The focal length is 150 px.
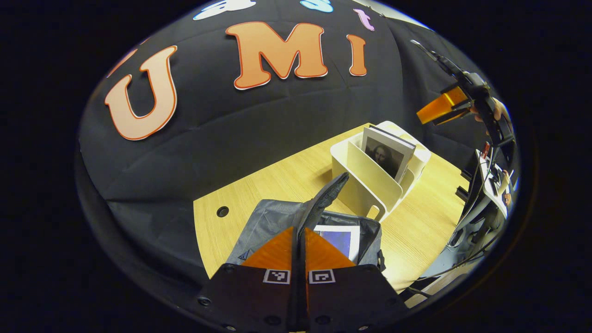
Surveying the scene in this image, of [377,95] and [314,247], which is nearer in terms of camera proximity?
[314,247]

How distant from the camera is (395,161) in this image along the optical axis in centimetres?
35.0

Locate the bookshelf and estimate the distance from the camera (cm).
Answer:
(370, 178), 42.9 cm

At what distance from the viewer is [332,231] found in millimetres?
371

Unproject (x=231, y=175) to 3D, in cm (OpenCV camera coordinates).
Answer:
(-28.2, 3.2, 61.1)

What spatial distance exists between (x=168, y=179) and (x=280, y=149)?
1.710ft

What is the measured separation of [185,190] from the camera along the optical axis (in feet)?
1.68

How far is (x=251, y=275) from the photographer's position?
0.06 m

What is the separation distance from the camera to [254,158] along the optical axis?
2.024 feet

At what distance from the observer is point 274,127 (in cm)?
56.8

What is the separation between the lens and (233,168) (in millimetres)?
590

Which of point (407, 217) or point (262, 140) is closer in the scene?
point (407, 217)

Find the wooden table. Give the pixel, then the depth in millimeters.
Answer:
(277, 180), 628 millimeters

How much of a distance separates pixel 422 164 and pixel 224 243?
76.6cm

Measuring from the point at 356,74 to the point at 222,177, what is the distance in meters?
0.88

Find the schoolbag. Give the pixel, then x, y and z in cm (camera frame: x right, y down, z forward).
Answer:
[273,222], at (-7.1, 18.8, 43.5)

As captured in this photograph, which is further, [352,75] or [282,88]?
[352,75]

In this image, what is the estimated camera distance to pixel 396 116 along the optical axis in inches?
40.45

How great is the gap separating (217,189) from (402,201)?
0.77m

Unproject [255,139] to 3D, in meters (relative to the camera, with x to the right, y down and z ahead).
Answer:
(-0.156, -0.135, 0.557)
